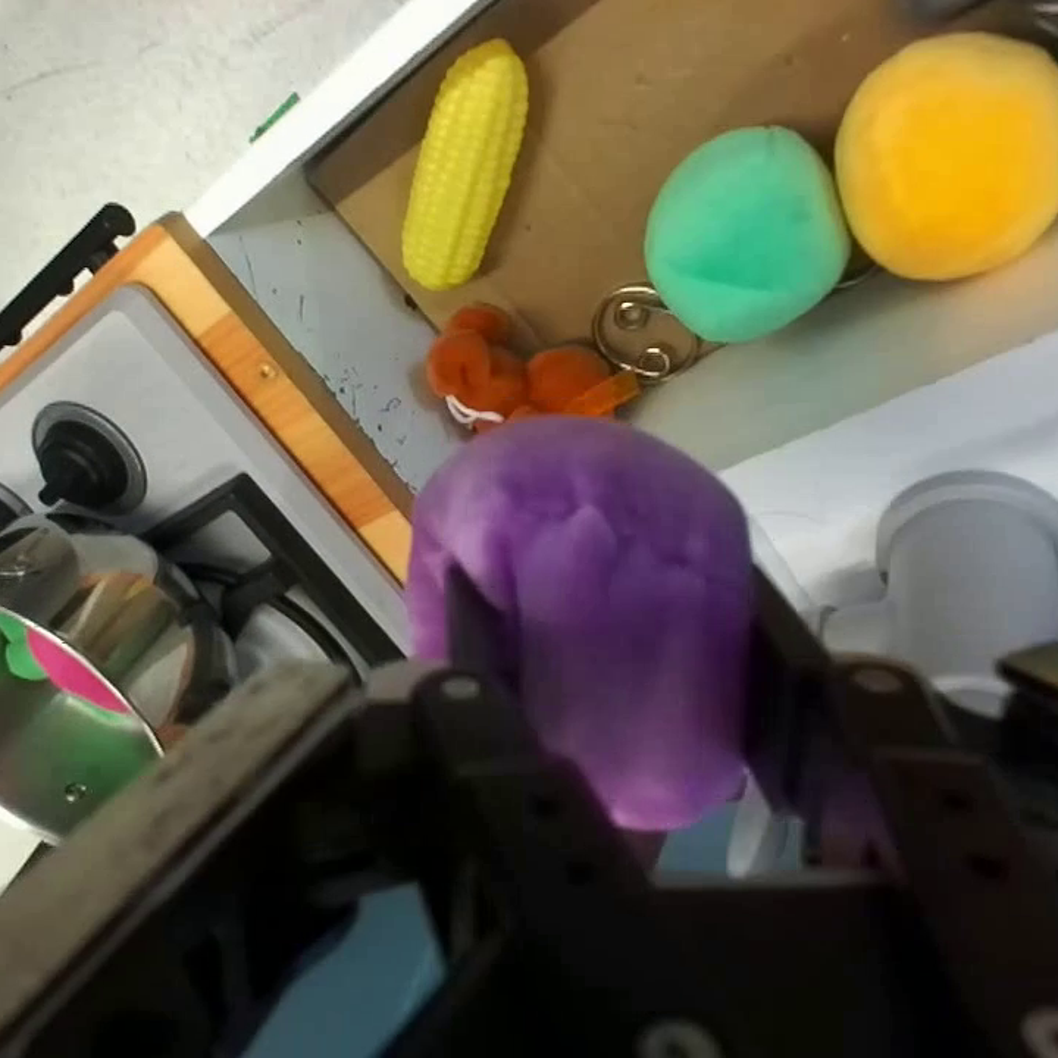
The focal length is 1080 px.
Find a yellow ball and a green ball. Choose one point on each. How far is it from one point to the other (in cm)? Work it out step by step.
Yellow ball: at (957, 155), depth ≈ 31.6 cm
Green ball: at (745, 235), depth ≈ 36.2 cm
Offset across the image ≈ 5.0 cm
Depth offset = 36.2 - 31.6 = 4.6 cm
Distance = sqrt(offset across the image^2 + depth offset^2) = sqrt(5.0^2 + 4.6^2) = 6.8 cm
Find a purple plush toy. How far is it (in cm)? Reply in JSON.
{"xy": [585, 545], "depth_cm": 15.7}
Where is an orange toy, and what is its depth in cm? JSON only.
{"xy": [566, 379], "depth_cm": 42.8}
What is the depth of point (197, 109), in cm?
100.8
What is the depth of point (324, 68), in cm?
94.6
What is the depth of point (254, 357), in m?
0.393
